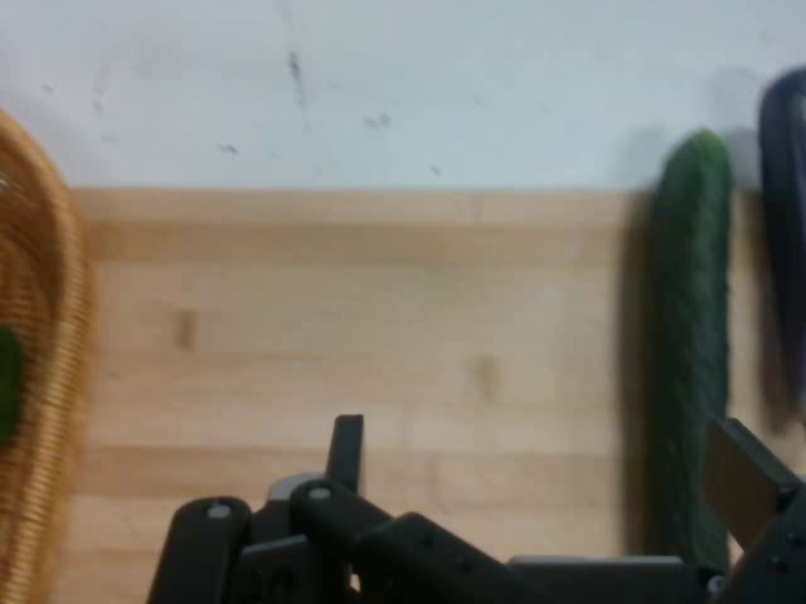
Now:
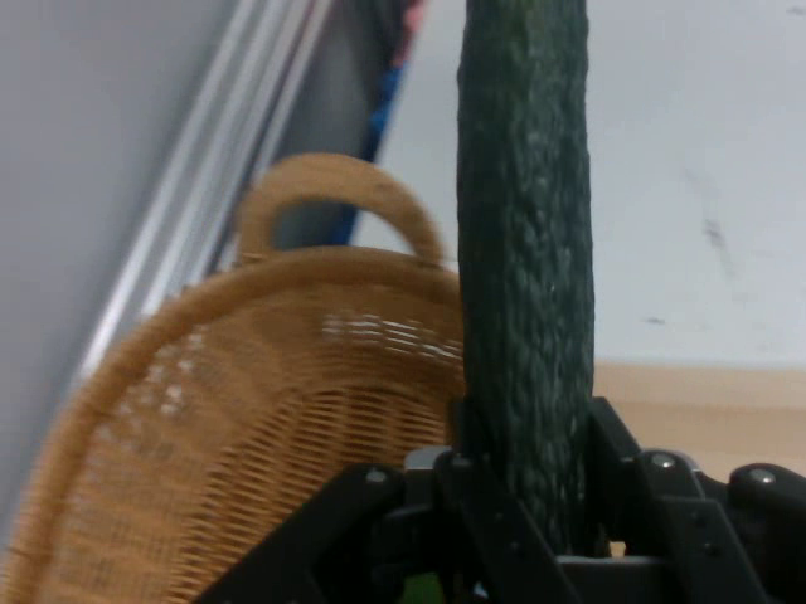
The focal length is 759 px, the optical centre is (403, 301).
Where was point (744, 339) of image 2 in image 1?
[252, 157]
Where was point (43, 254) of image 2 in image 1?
out of view
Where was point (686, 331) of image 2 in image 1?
[202, 151]
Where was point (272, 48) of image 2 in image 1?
out of view
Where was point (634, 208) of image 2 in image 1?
[167, 29]
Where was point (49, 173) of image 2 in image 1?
out of view
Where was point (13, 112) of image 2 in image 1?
out of view
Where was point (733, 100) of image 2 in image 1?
out of view
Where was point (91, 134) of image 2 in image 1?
out of view
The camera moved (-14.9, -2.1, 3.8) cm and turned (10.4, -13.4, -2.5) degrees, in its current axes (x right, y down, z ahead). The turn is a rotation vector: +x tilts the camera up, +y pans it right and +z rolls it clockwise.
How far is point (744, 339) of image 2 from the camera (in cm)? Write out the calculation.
Same point in image 1: (252, 157)
Lens distortion: small
Without the rotation = (252, 157) rotated by (-10.4, 13.4, 2.5) degrees = (436, 296)
Disparity in x = 436 - 744 = -308 px
Pixels from centre = 436 - 403 = 33 px
Depth = (focal length * move right - pixels from centre * move ahead) / disparity = (759 * (-14.9) - 33 * 3.8) / (-308) = (-11309.1 - 125.4) / (-308) = -11434.5 / (-308) = 37.1 cm
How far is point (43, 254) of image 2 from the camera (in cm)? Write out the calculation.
Same point in image 1: out of view, so can't triangulate
Depth by eye: about 45.1 cm
